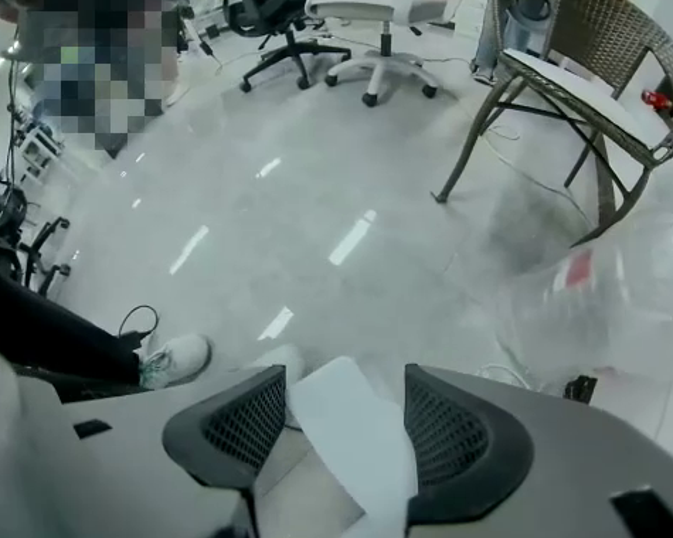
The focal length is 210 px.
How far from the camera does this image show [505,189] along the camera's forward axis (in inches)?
22.66

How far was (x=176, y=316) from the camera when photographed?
21.78 inches

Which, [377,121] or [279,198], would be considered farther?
[377,121]

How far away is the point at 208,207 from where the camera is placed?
68.4 cm

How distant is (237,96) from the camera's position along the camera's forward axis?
38.90 inches

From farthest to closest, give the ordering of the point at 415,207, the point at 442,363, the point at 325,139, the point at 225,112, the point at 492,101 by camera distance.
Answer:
the point at 225,112, the point at 325,139, the point at 415,207, the point at 442,363, the point at 492,101

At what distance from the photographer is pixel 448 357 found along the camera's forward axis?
0.439 m

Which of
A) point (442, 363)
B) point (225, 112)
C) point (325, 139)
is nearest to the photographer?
point (442, 363)

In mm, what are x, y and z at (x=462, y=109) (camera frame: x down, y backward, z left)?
(-730, -746, -565)

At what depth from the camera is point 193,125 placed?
944mm

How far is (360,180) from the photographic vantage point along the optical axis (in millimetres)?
645

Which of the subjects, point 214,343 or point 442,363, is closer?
point 442,363

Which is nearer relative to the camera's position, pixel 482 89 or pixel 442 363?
pixel 442 363

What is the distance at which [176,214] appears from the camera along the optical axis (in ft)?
2.289

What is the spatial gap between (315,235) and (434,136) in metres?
0.604

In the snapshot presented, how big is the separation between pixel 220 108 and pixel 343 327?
4.353ft

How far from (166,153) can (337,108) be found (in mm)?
901

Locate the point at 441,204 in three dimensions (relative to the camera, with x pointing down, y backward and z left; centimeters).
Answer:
(-19.3, -58.1, -31.1)

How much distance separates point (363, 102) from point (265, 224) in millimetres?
717

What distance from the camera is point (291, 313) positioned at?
52.1cm

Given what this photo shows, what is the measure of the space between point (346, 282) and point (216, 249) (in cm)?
41.3

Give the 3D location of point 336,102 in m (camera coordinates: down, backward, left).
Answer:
(-0.756, -0.829, 0.010)

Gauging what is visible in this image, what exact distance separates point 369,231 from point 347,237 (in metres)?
0.061
